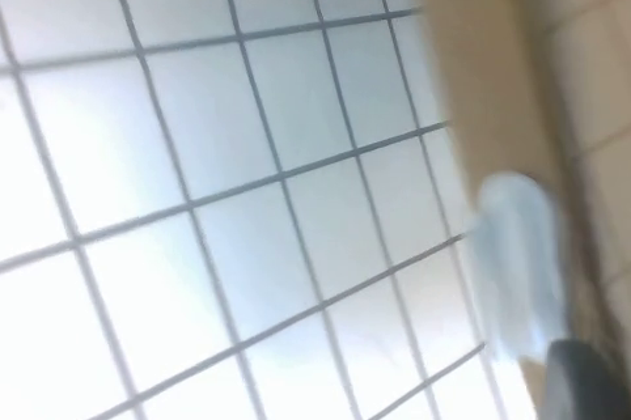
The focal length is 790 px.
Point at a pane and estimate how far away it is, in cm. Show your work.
Location: (152, 275)
Endpoints: (136, 230), (183, 369)
Apparent size = √((183 − 136)² + (369 − 230)²) = 147 px
True size ≈ 4.6 cm
Depth = focal length × true size / apparent size = 790 × 4.6 / 147 = 24.7 cm
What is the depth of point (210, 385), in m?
0.26
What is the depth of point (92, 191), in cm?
23.8
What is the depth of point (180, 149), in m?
0.26
